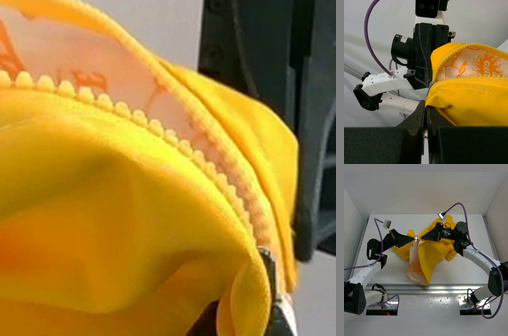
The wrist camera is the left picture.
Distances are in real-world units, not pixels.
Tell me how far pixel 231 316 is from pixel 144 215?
0.079ft

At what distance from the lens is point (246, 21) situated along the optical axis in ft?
0.771

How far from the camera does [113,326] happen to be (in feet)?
0.436

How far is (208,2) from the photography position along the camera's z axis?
257 mm

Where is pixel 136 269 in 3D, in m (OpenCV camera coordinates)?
(-0.005, 0.018, 0.122)

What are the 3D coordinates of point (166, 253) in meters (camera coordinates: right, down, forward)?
(0.000, 0.015, 0.120)

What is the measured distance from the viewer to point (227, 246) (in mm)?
118

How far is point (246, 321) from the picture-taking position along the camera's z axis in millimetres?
122

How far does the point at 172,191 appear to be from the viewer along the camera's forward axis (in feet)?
0.373

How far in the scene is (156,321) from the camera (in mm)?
131

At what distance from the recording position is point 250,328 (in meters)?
0.119

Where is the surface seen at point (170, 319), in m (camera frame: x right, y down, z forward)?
(0.001, 0.029, 0.131)

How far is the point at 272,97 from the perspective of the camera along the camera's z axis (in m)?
0.217
